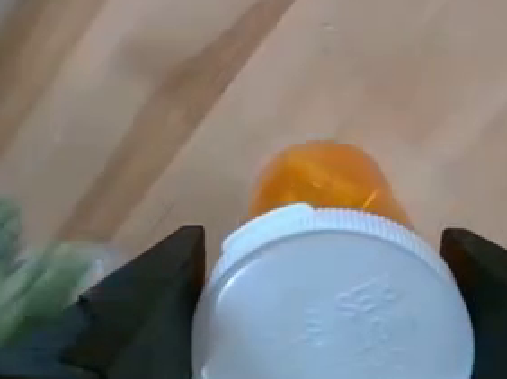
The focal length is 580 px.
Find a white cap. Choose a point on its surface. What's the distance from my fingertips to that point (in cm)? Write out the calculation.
Where the fingertips would meet: pixel (334, 257), depth ≈ 11.0 cm
White cap: pixel (329, 340), depth ≈ 9.0 cm
Ahead = object depth − fingertip depth = 9.0 − 11.0 = -2.0 cm
Right of the fingertips ≈ -0.2 cm
Down from the fingertips ≈ 0.9 cm
Straight-line distance = √(ahead² + right² + down²) = √((-2.0)² + (-0.2)² + 0.9²) = 2.2 cm
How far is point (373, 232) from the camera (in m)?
0.09
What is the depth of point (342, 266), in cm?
8.7
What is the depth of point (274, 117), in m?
0.22
